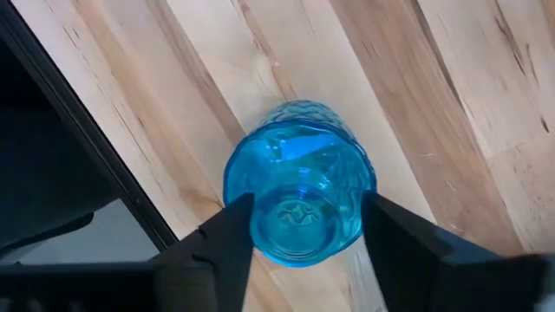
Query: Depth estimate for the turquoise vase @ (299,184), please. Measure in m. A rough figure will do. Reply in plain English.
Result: From the viewpoint of this photo, the turquoise vase @ (299,184) is 0.10 meters away.
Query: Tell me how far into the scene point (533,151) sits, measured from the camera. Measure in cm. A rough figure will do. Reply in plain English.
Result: Point (533,151) appears at a camera distance of 18 centimeters.
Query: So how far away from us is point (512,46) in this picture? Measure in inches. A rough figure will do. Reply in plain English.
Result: Along the camera's viewing axis, point (512,46) is 6 inches out.
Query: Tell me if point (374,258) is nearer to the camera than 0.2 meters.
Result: Yes.
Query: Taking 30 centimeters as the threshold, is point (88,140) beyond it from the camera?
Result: No.
